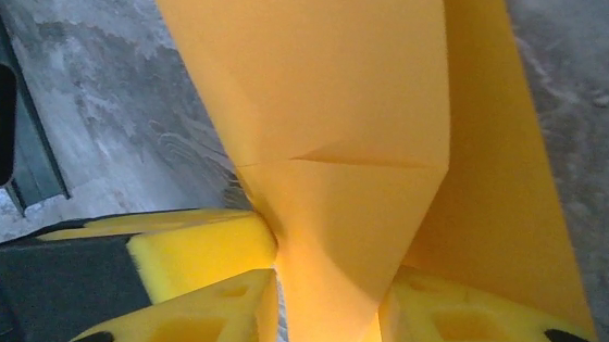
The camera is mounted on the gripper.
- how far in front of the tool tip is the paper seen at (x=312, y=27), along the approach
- 0.8 in.
